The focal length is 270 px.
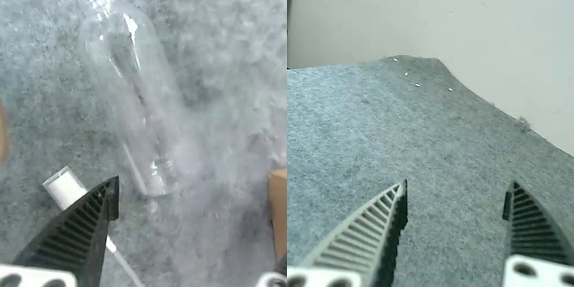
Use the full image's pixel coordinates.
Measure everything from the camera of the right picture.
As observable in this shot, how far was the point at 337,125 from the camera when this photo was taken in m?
0.292

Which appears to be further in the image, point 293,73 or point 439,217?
point 293,73

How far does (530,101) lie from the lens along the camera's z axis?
0.441 metres

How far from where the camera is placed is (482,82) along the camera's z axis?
0.472 metres

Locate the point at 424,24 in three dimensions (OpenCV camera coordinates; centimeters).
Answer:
(-1.2, -22.7, 51.7)

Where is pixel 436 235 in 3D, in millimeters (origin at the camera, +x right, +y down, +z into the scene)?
(5, 78, 230)

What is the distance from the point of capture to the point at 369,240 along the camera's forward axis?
8.9 centimetres

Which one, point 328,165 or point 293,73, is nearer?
point 328,165

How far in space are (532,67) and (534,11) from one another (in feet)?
0.271

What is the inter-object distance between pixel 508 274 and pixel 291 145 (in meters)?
0.244

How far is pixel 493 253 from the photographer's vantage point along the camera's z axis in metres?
0.230

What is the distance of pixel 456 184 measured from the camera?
0.901ft

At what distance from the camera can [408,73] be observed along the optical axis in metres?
0.404

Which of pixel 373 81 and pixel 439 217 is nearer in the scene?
pixel 439 217

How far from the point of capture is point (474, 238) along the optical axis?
9.29 inches

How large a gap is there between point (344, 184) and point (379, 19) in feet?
1.508

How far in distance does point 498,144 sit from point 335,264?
0.286 meters

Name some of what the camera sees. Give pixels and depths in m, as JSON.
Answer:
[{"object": "pale wall", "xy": [546, 71], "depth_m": 0.423}]
